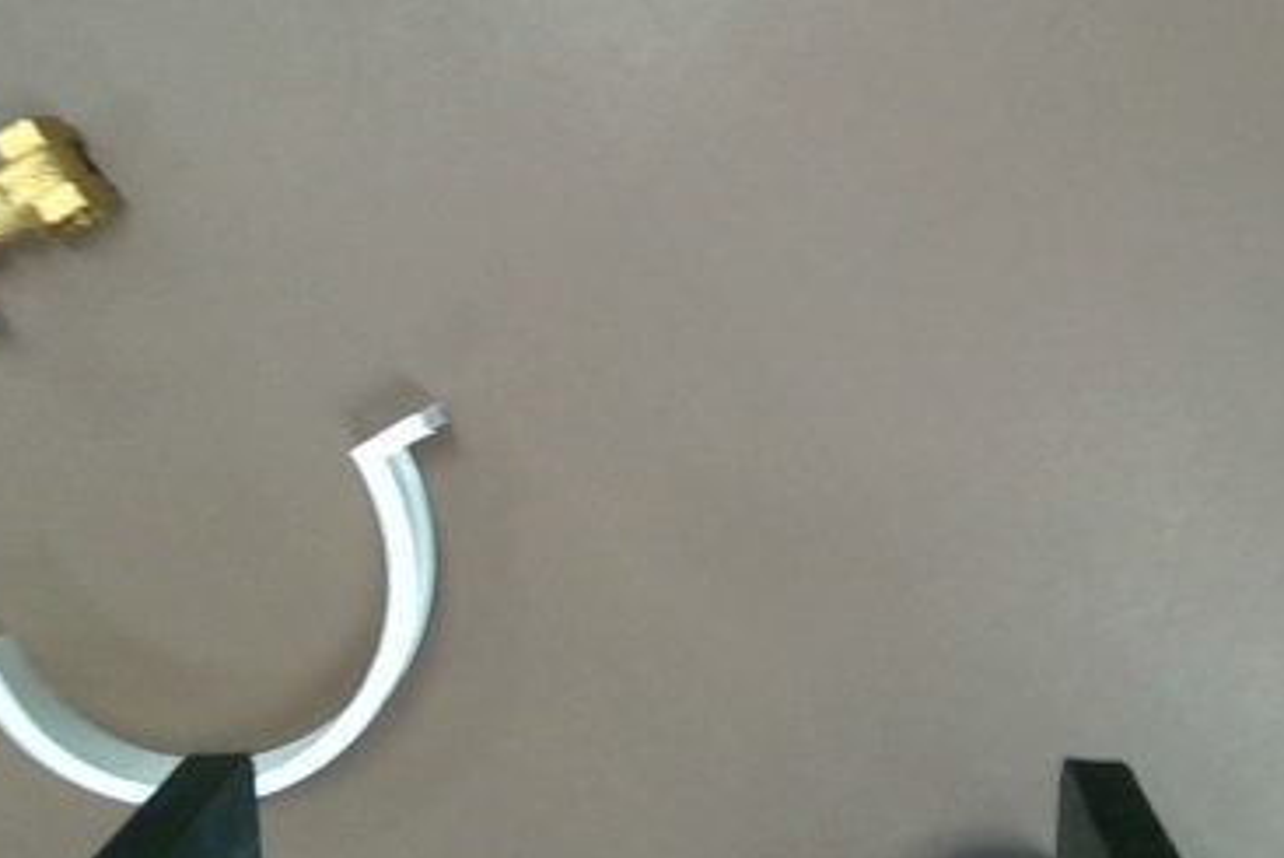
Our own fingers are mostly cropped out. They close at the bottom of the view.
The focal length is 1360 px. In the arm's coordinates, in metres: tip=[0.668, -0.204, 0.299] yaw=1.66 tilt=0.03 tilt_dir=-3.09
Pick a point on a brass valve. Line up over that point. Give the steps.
Brass valve: at (43, 190)
Spot straight below the gripper: (713, 449)
Gap right in the image: about -0.217 m
Gap up in the image: about 0.094 m
Image right, in the arm's axes = (cos(yaw), sin(yaw)) = (cos(1.66), sin(1.66)) = (-0.089, 0.996)
Image up, in the arm's axes = (-sin(yaw), cos(yaw)) = (-0.996, -0.089)
Move = gap right * image right + gap up * image up = -0.217 * (-0.089, 0.996) + 0.094 * (-0.996, -0.089) = (-0.074, -0.224) m
New position = tip + move = (0.668, -0.204) + (-0.074, -0.224) = (0.594, -0.428) m
Length of the move = sqrt((-0.074)^2 + (-0.224)^2) = 0.236 m
Lined up already (within 0.02 m)? 0.236 >= 0.02, so no
